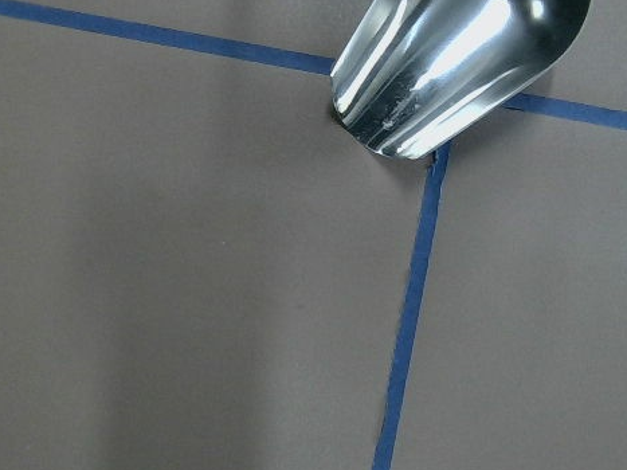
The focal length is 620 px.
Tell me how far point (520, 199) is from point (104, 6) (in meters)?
0.267

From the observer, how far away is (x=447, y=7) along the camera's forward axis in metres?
0.331

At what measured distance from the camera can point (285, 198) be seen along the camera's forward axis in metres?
0.359

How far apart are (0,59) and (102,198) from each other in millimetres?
101

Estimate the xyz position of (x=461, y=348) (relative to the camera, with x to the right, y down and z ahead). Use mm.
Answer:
(85, 65, 361)

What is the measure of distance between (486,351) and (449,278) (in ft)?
0.154

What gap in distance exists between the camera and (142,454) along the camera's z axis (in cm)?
36.6

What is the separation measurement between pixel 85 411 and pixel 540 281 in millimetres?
274

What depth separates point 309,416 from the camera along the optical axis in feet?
1.194

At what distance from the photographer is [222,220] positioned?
0.360 m

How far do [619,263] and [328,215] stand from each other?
169 millimetres

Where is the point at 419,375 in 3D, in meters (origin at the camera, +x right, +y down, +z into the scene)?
(0.061, 0.081, 0.362)

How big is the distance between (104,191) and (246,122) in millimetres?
92

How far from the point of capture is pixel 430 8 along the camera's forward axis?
33.1 centimetres

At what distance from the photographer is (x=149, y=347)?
36.4 centimetres

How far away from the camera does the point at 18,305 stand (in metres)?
0.364

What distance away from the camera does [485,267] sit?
1.178 feet

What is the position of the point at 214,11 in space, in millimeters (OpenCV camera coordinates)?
(-58, -130, 356)
